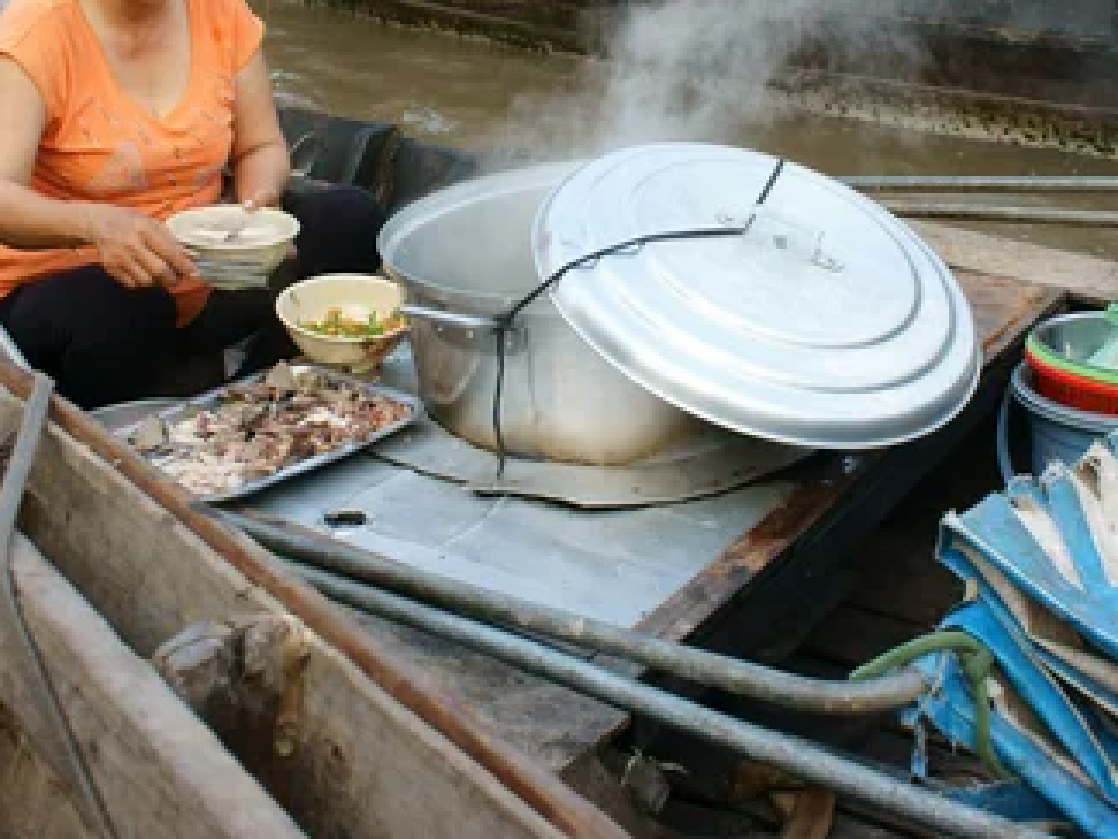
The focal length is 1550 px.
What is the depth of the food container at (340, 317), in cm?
307.2
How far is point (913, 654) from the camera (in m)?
2.055
